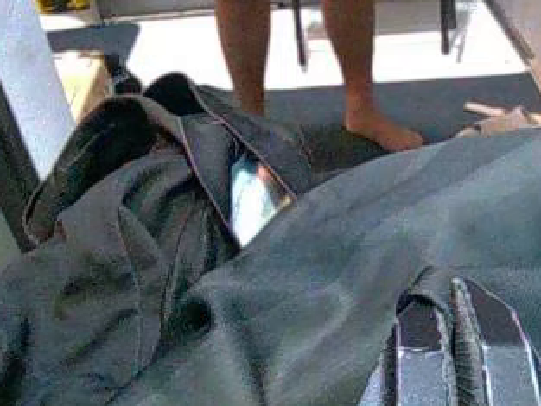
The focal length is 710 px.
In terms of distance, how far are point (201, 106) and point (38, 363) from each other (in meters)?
0.111

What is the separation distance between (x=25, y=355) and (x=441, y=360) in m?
0.167

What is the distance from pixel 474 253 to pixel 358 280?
22 millimetres

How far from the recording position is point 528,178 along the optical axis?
13.7cm

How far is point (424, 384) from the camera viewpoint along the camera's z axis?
0.077 m

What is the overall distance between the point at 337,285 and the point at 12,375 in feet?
0.414

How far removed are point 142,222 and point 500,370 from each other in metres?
0.165

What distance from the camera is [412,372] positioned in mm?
79

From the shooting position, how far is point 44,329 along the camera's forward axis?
0.727 ft

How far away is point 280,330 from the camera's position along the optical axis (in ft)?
0.412

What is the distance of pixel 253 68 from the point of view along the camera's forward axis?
4.357 ft

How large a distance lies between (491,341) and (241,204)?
0.154 metres

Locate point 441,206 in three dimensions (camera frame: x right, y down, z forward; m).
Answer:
(0.033, 0.001, 0.133)

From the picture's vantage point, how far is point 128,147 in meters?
0.271

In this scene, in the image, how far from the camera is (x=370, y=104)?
4.614 feet

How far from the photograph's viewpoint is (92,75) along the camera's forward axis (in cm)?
133.8

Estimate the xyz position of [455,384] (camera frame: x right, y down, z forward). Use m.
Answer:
(0.021, 0.021, 0.079)

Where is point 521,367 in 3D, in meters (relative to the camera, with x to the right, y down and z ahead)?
(0.028, 0.019, 0.077)
